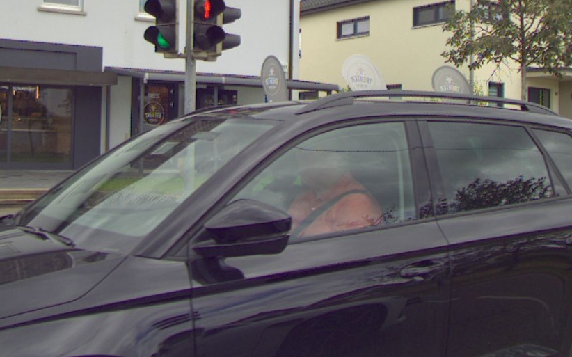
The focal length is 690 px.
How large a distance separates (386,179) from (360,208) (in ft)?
0.56

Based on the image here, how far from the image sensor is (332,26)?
3026 centimetres

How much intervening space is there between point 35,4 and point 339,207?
1579cm

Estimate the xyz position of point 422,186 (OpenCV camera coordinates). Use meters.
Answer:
(0.52, 0.03, 2.77)

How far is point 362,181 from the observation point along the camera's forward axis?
9.74 ft

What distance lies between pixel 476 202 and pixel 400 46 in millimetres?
25187

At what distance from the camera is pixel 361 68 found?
14.0 metres

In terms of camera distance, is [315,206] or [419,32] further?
[419,32]

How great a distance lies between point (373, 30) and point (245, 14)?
31.8ft

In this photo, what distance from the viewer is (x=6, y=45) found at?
16216 mm

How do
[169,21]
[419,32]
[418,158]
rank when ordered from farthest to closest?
[419,32] → [169,21] → [418,158]

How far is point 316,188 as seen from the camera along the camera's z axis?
301 cm

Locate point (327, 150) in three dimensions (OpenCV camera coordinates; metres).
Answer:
(0.17, -0.12, 2.98)

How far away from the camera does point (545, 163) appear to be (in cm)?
334

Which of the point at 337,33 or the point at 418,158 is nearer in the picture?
the point at 418,158

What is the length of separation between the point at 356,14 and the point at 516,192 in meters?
27.2

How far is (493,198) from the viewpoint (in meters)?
2.94

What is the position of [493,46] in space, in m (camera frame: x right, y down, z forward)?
(2.82, -1.75, 9.79)

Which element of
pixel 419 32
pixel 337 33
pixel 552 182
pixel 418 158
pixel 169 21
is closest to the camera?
pixel 418 158

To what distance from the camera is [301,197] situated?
123 inches

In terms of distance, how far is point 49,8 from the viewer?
657 inches

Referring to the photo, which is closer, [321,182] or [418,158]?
[418,158]

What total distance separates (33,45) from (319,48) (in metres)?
16.5
